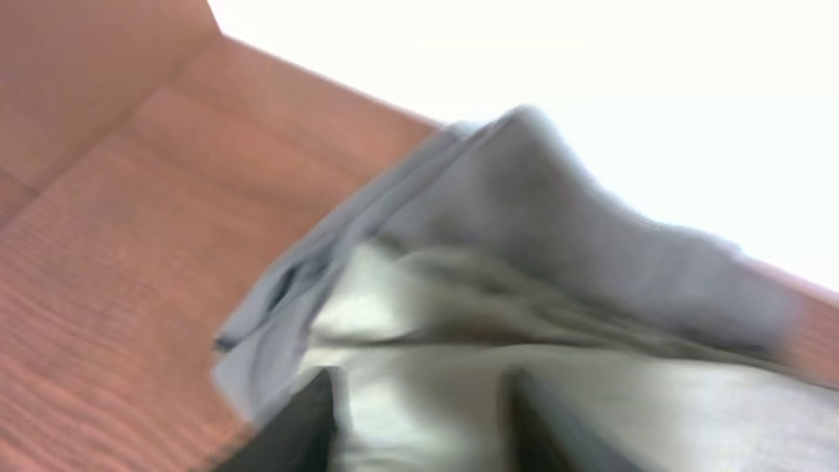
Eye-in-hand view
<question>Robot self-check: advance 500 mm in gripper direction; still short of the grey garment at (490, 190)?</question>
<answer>nope</answer>
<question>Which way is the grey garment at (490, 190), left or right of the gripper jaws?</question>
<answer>Should be right.</answer>
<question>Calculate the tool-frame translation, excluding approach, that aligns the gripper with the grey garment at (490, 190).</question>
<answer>Go 49 mm right and 32 mm down.</answer>
